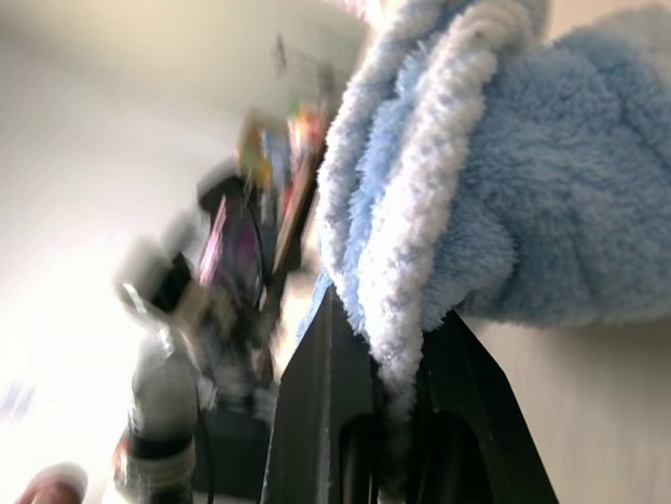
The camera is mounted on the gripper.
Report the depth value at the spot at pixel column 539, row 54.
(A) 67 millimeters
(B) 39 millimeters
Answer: (A) 67 millimeters
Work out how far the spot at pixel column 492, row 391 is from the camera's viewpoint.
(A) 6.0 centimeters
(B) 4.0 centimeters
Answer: (A) 6.0 centimeters
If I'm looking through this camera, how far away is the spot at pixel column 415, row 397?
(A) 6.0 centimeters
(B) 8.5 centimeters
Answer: (A) 6.0 centimeters
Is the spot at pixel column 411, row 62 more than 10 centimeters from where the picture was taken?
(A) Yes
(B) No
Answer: (B) No
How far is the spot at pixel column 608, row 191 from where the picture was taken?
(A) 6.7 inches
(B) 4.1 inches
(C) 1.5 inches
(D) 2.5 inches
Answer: (D) 2.5 inches
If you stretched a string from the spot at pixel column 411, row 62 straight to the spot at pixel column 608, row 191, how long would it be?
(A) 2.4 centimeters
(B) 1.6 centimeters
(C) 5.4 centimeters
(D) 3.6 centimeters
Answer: (D) 3.6 centimeters
